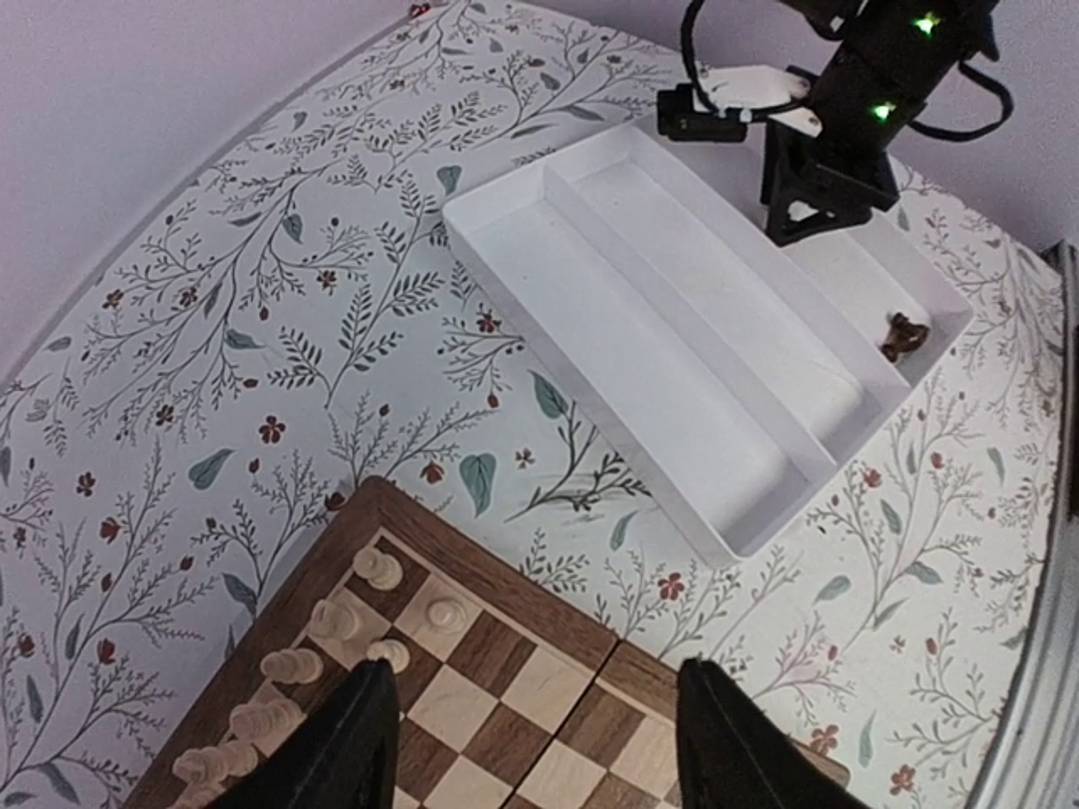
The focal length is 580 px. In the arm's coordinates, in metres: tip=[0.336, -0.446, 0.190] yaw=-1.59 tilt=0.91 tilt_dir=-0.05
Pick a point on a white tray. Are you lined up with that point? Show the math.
White tray: pixel (720, 358)
Spot straight below the gripper: (526, 673)
Offset right in the picture ≈ 0.111 m
Offset up in the picture ≈ 0.166 m
Picture right, in the arm's axes = (cos(yaw), sin(yaw)) = (cos(-1.59), sin(-1.59)) = (-0.019, -1.000)
Picture up, in the arm's axes = (-sin(yaw), cos(yaw)) = (1.000, -0.019)
Move = offset right × picture right + offset up × picture up = 0.111 × (-0.019, -1.000) + 0.166 × (1.000, -0.019) = (0.164, -0.114) m
Goal = tip + move = (0.336, -0.446) + (0.164, -0.114) = (0.500, -0.560) m
Length of the move = √(0.164² + (-0.114)²) = 0.200 m
Lined up (within 0.02 m)? 0.200 ≥ 0.02, so no
